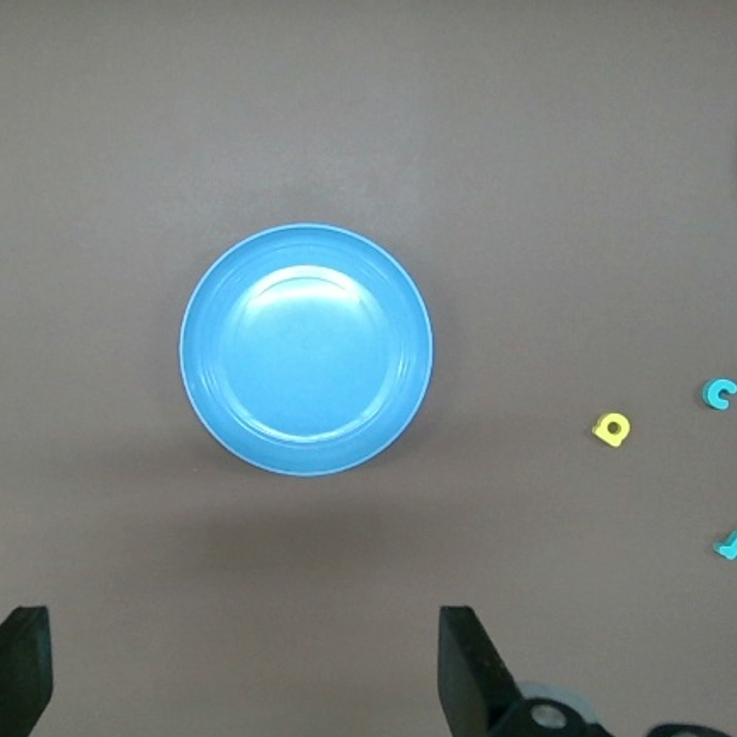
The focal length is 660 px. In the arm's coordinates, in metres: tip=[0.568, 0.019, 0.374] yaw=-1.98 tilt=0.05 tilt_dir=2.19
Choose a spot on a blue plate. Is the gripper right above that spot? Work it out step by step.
Blue plate: at (305, 349)
Spot straight below the gripper: (287, 388)
Error right in the picture ≈ 0.015 m
Error up in the picture ≈ 0.031 m
Picture right, in the arm's axes = (cos(yaw), sin(yaw)) = (cos(-1.98), sin(-1.98)) = (-0.398, -0.917)
Picture up, in the arm's axes = (-sin(yaw), cos(yaw)) = (0.917, -0.398)
Move = error right × picture right + error up × picture up = 0.015 × (-0.398, -0.917) + 0.031 × (0.917, -0.398) = (0.022, -0.026) m
Target = tip + move = (0.568, 0.019) + (0.022, -0.026) = (0.590, -0.007) m
Distance to move = √(0.022² + (-0.026)²) = 0.034 m
Lined up (within 0.02 m)? 0.034 ≥ 0.02, so no
